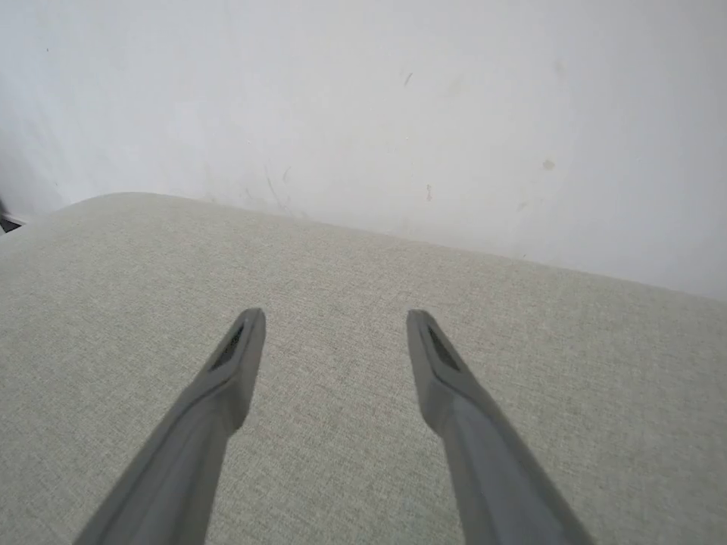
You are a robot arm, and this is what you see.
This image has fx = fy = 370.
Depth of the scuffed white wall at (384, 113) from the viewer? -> 17.9 in or so.
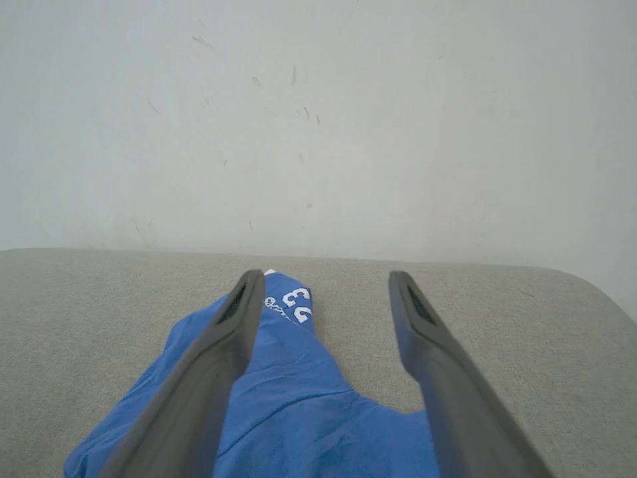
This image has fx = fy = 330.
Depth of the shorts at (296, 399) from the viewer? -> 8.9 in or so.
